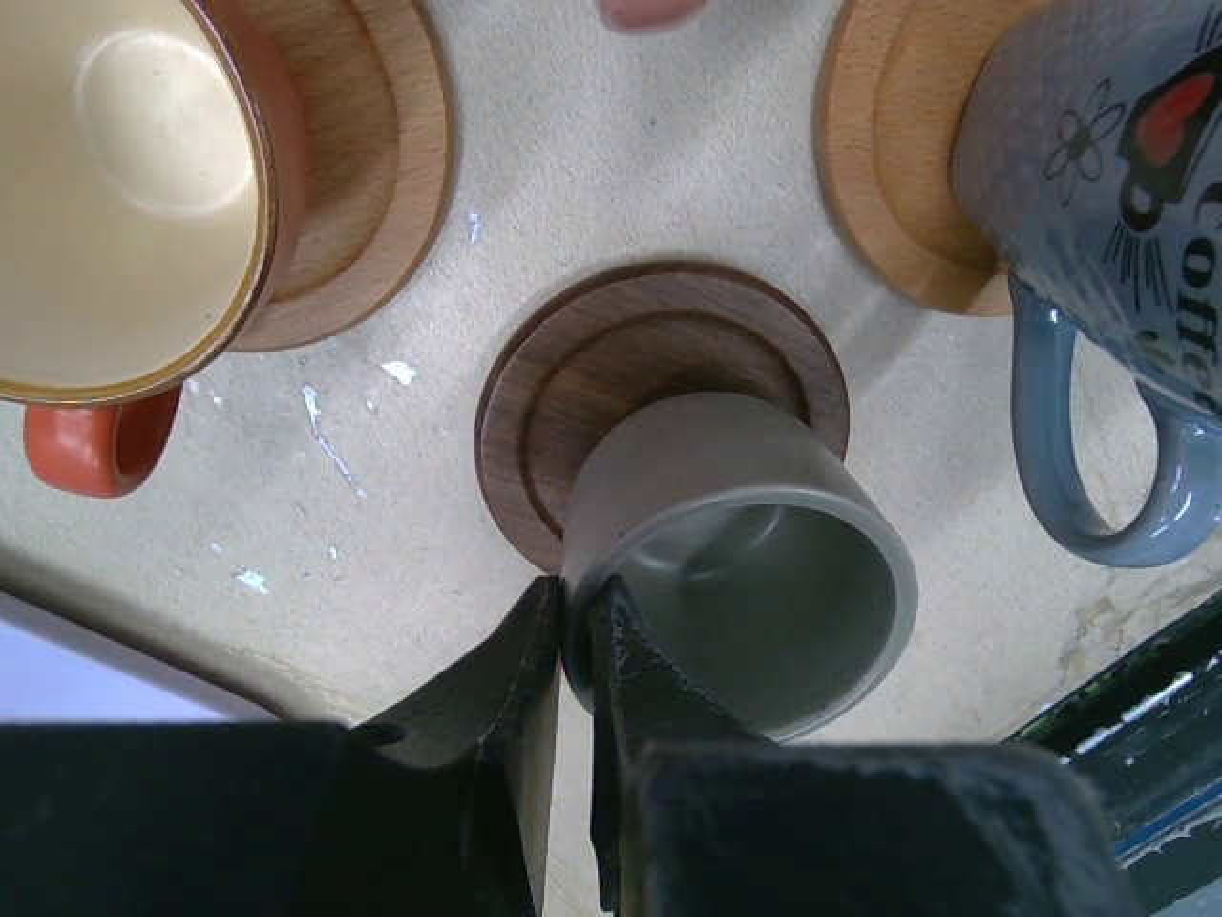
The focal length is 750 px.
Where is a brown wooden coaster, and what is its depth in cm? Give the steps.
Pixel: (638, 335)
Edges: (477, 463), (816, 328)
Apparent size = √((816 − 477)² + (463 − 328)²) = 365 px
Actual size ≈ 8.3 cm
Depth = focal length × actual size ÷ apparent size = 750 × 8.3 ÷ 365 = 17.1 cm
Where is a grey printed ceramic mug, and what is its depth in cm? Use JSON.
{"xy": [1089, 151], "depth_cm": 10.1}
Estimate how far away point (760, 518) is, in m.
0.184
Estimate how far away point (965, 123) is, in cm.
14.5
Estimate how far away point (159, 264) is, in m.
0.141
